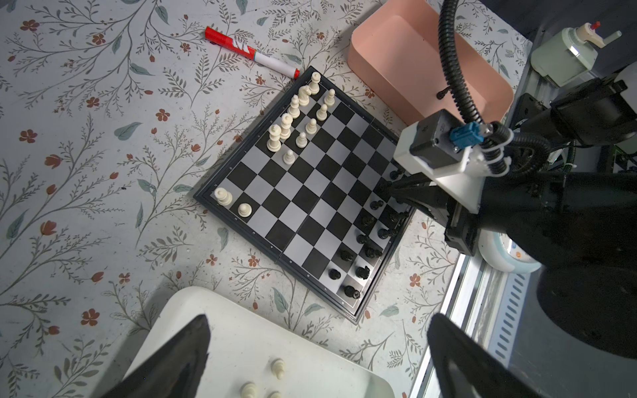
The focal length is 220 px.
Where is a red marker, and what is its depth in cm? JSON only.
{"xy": [217, 37], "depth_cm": 33.0}
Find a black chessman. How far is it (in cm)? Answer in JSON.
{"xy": [352, 293], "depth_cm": 27.2}
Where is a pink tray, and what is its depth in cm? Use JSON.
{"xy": [394, 58], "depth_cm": 40.7}
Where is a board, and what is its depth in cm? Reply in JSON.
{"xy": [310, 198], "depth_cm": 30.0}
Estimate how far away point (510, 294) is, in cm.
35.7
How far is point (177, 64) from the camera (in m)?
0.322
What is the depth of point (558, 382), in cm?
34.1
